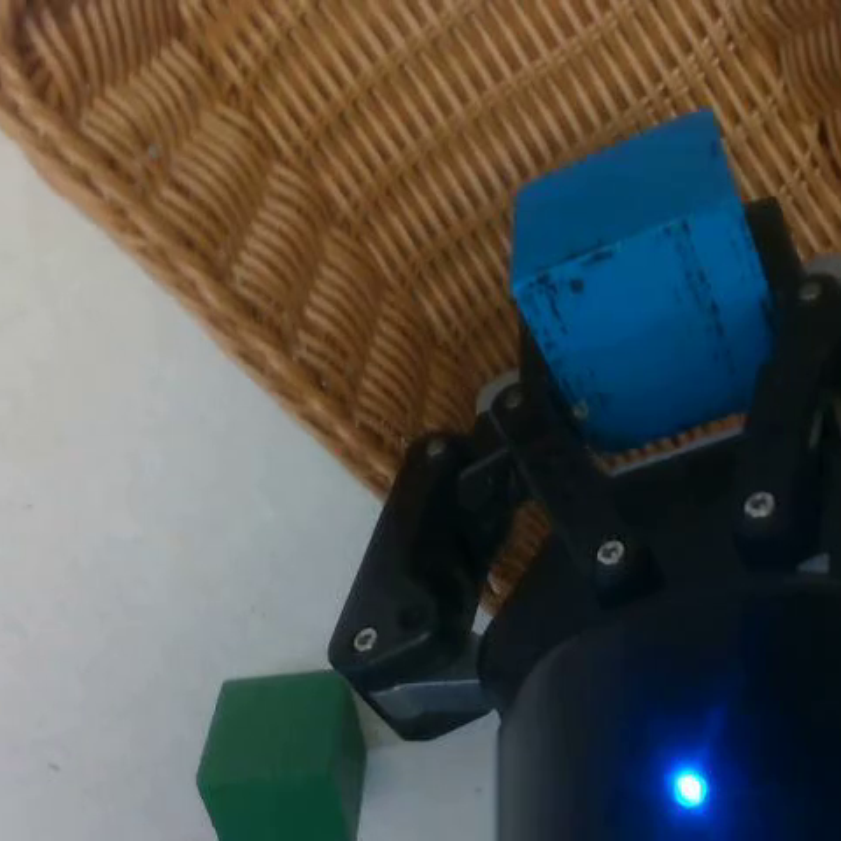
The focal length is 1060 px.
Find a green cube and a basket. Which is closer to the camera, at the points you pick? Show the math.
Green cube: at (279, 778), depth ≈ 38.6 cm
Basket: at (310, 165), depth ≈ 30.4 cm
Compare the depths: 30.4 < 38.6
Closer: basket
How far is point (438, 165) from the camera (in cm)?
30.5
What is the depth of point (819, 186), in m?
0.313
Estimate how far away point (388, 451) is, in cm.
29.8
